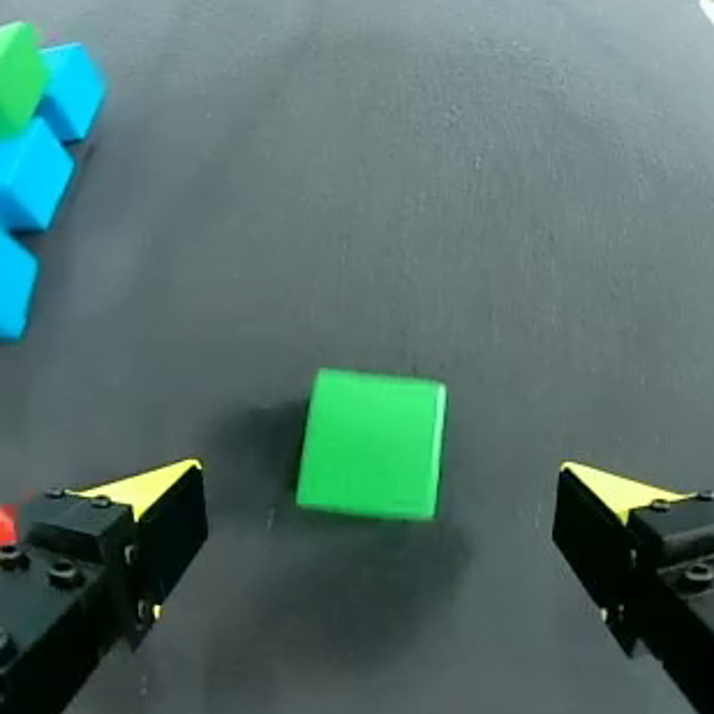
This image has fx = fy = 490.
Is the breadth of the green cube at <373, 426> smaller than 0.5 inches? (Y/N)
=> N
Where along the depth axis is the green cube at <373, 426>, counting from the camera? Tell me briefly.
=> Looks like 4.1 inches.
